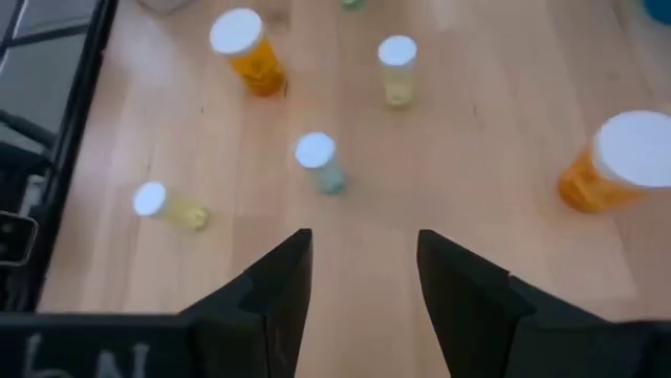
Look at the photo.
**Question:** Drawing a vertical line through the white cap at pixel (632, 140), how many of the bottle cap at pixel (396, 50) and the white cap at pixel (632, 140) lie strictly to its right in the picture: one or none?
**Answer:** none

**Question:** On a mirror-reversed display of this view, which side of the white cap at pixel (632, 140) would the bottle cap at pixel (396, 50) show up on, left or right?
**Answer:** right

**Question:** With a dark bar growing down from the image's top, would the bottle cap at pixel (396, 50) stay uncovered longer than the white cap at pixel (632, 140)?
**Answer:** no

